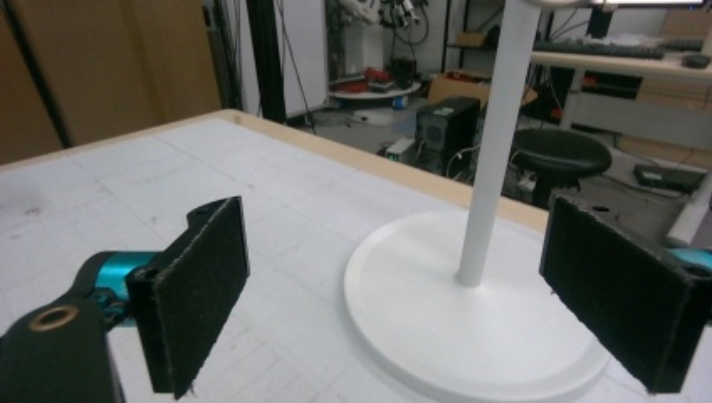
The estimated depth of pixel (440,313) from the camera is 259 millimetres.
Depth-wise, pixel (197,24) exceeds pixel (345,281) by 1680 millimetres.
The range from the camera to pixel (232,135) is 664 millimetres.
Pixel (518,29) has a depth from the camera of 198 millimetres.
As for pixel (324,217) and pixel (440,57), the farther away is pixel (440,57).
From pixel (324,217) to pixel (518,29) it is 262 millimetres.
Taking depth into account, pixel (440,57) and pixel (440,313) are 3626 millimetres apart.
